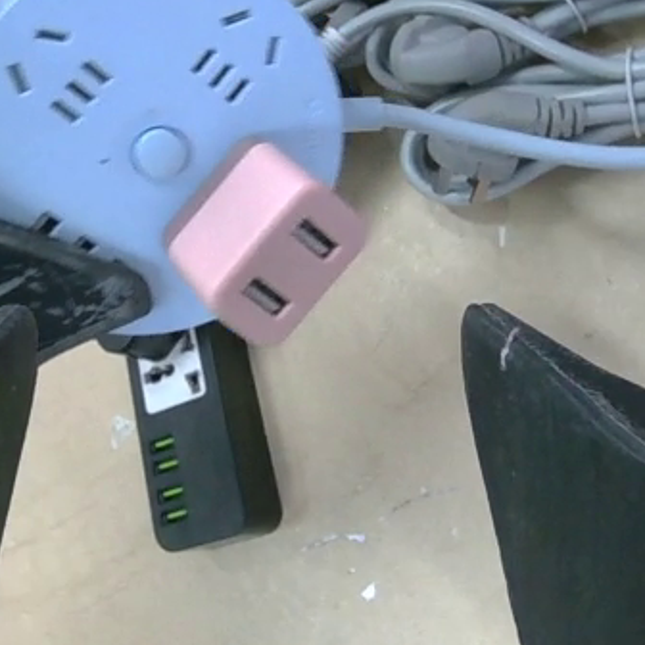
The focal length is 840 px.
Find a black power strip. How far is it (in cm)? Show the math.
Position in the image: (198, 417)
Endpoints: (142, 448), (261, 423)
Size in the image = √((261 - 142)² + (448 - 423)²) = 122 px
Physical size ≈ 5.5 cm
Depth = focal length × physical size / size in the image = 840 × 5.5 / 122 = 37.9 cm
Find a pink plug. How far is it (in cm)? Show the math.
Position in the image: (267, 235)
Endpoints: (207, 304), (314, 181)
Size in the image = √((314 - 207)² + (304 - 181)²) = 163 px
Physical size ≈ 3.8 cm
Depth = focal length × physical size / size in the image = 840 × 3.8 / 163 = 19.6 cm
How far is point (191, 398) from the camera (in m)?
0.373
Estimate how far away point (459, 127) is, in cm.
29.3
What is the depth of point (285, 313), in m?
0.201
